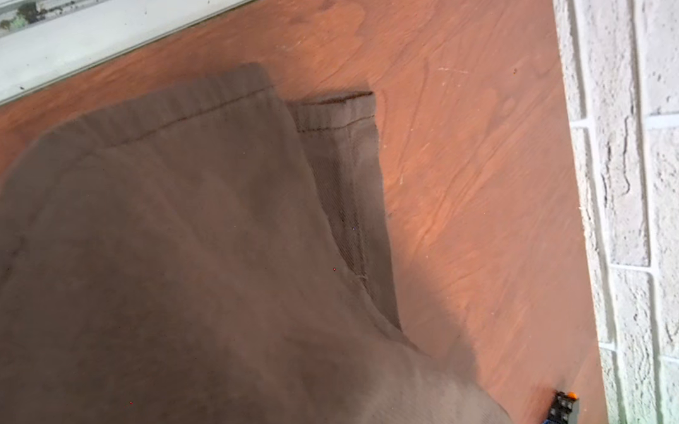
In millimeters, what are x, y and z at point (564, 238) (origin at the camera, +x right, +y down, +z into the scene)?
(254, 29, 493)

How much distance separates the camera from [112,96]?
0.170 metres

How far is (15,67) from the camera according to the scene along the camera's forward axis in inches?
6.29

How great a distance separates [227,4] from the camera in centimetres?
21.9

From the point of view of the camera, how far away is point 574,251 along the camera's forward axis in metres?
0.514

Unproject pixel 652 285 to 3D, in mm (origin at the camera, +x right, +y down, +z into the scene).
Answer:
(374, 83, 528)

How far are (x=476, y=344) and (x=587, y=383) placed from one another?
1.031 ft

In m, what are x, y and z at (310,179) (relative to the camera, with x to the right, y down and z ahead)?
(-0.016, -0.016, 0.221)

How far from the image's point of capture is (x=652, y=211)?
48.2cm

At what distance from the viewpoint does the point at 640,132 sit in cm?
45.0

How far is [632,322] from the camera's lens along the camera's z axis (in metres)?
0.568

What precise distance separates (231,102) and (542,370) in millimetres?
449

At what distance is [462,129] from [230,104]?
0.676ft

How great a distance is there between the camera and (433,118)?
31.4 centimetres

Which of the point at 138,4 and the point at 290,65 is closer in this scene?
the point at 138,4

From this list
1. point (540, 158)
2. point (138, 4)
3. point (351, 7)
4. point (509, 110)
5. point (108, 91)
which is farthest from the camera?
point (540, 158)

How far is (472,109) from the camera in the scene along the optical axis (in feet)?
1.142

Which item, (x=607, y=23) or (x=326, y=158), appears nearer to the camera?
(x=326, y=158)

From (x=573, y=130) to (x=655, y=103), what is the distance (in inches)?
2.97

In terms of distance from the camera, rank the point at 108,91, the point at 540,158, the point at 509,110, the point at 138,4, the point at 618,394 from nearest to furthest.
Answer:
1. the point at 108,91
2. the point at 138,4
3. the point at 509,110
4. the point at 540,158
5. the point at 618,394

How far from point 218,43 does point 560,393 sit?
52.6 centimetres

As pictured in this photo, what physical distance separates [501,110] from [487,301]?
15.9 cm

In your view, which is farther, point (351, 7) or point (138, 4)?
point (351, 7)
